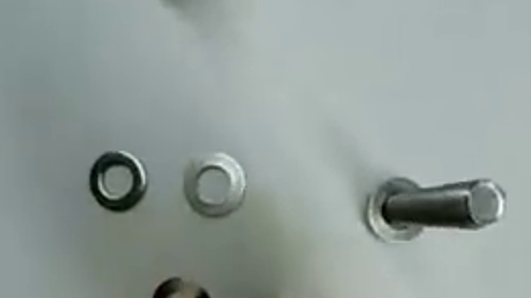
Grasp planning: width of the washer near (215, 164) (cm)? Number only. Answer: 2
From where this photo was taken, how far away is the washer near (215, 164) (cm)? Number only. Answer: 14
